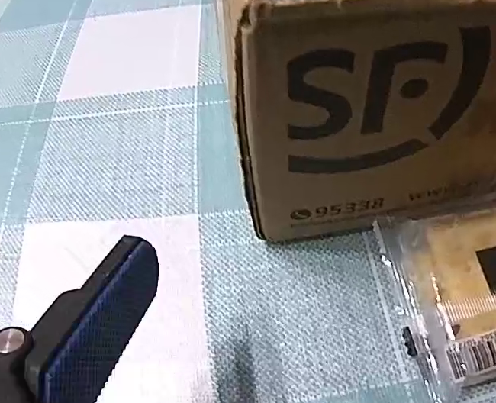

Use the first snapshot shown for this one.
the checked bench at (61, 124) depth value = 258 mm.
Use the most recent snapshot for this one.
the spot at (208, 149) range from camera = 237 mm.
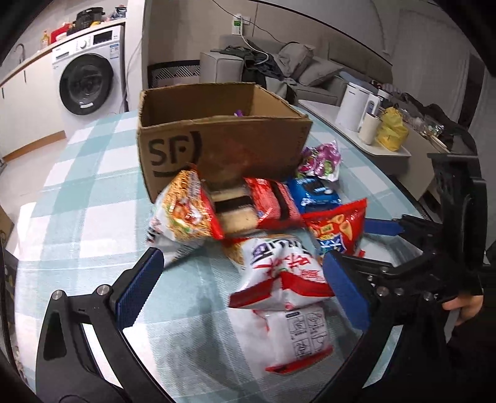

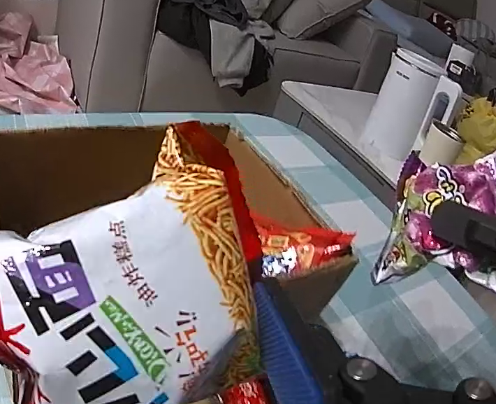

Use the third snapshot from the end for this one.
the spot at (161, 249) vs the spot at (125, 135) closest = The spot at (161, 249).
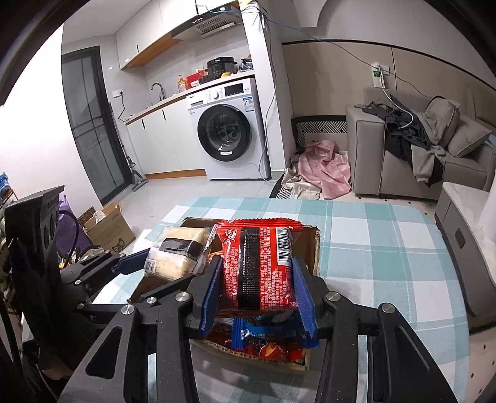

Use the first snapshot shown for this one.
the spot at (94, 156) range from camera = 242 mm.
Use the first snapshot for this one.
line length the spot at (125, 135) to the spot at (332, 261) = 129 mm.
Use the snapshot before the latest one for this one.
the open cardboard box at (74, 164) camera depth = 340 mm.
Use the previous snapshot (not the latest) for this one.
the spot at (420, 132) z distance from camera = 1050 mm.
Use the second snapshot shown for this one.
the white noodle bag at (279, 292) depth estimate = 139 mm.
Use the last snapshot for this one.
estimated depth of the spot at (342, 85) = 1417 mm.
